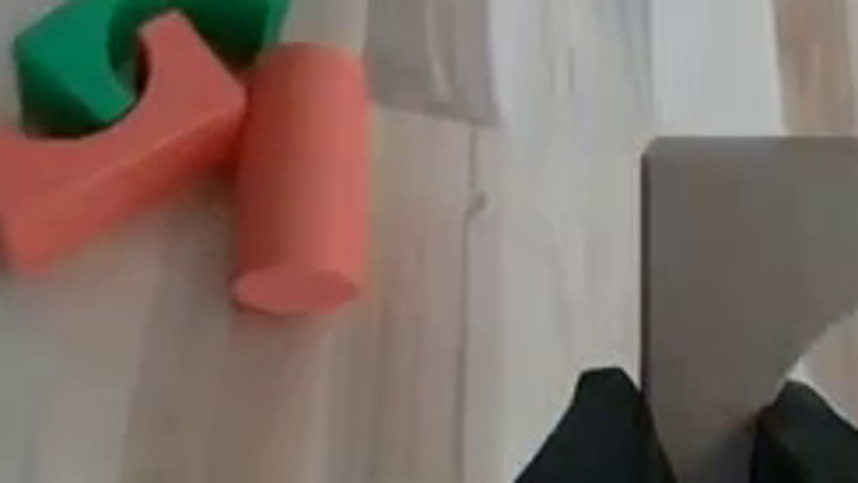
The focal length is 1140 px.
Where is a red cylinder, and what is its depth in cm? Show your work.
Pixel: (306, 176)
Edge pixels: (301, 43), (301, 313)
Apparent size = 313 - 43 = 270 px
Actual size: about 6.6 cm
Distance = focal length * actual size / apparent size = 1140 * 6.6 / 270 = 27.9 cm
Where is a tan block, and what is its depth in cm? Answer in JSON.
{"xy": [803, 243], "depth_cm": 10.5}
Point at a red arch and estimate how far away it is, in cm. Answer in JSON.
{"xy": [85, 155], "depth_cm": 24.6}
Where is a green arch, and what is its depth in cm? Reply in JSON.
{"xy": [155, 8], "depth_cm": 27.2}
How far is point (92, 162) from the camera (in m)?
0.246
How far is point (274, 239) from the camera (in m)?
0.256
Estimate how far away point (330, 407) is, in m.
0.272
